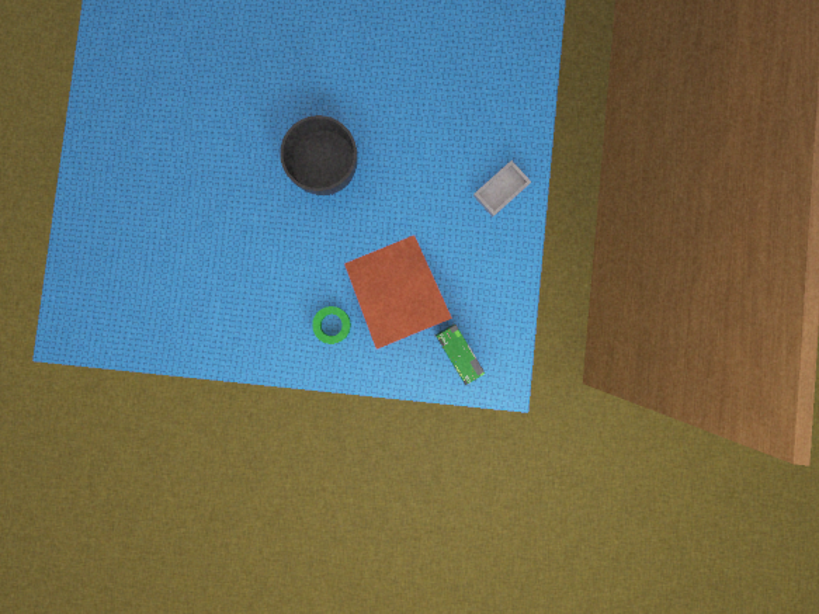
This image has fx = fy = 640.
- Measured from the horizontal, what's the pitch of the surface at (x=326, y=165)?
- Roughly 0°
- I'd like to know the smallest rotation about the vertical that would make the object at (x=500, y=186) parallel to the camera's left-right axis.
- Roughly 42°
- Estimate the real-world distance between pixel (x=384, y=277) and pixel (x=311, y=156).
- Roughly 212 millimeters
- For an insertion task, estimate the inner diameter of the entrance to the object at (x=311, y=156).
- Roughly 100 millimeters
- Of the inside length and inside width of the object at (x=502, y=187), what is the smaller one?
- Roughly 34 millimeters
